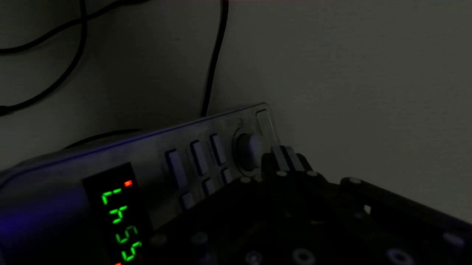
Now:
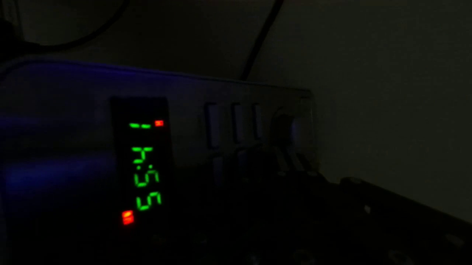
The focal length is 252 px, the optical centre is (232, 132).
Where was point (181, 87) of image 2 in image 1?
[141, 147]
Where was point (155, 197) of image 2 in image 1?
[137, 246]
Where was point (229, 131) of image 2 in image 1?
[193, 167]
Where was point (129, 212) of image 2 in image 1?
[118, 264]
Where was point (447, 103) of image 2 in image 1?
[378, 95]
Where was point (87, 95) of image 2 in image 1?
[63, 184]
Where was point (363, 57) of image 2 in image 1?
[304, 65]
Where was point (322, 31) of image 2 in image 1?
[265, 46]
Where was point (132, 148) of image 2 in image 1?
[110, 212]
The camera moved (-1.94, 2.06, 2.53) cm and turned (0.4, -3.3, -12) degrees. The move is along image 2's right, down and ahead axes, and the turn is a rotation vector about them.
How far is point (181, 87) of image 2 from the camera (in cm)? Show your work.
In image 1: (141, 147)
Lens distortion: small
With the camera's turn undone = (141, 147) rotated by (-0.4, 3.3, 12) degrees = (156, 131)
Parallax in y = 131 − 87 = 44 px
Pixels from centre = 131 − 132 = -1 px
Depth = (focal length × move down − pixels from centre × move ahead) ÷ parallax = (252 × 2.06 − (-1) × 2.53) ÷ 44 = (519.12 − (-2.53)) ÷ 44 = 521.65 ÷ 44 = 11.9 cm
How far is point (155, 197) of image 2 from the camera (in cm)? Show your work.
In image 1: (137, 246)
Lens distortion: small
With the camera's turn undone = (137, 246) rotated by (-0.4, 3.3, 12) degrees = (132, 225)
Parallax in y = 225 − 197 = 28 px
Pixels from centre = 225 − 132 = 93 px
Depth = (focal length × move down − pixels from centre × move ahead) ÷ parallax = (252 × 2.06 − 93 × 2.53) ÷ 28 = (519.12 − 235.29) ÷ 28 = 283.83 ÷ 28 = 10.1 cm
